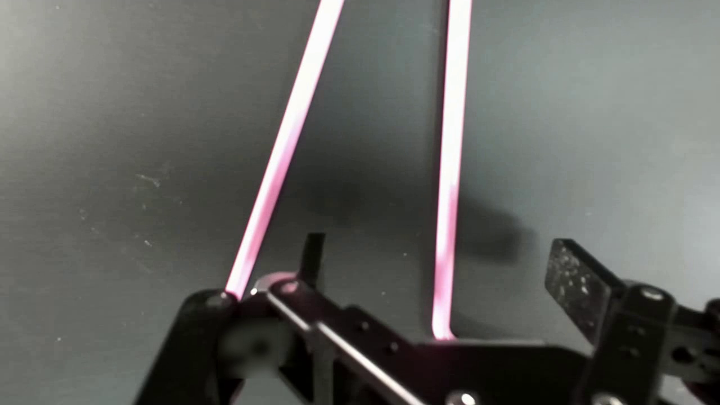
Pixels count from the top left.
camera range to the spot at column 299, row 203 (meters): 0.17
farther item, the spot at column 98, row 381 vs the spot at column 599, row 165: spot at column 98, row 381
camera distance the spot at column 589, row 73 minus the spot at column 622, row 361 (meters): 0.07
dist the spot at column 599, row 165 to the spot at column 622, row 361 (meters): 0.11
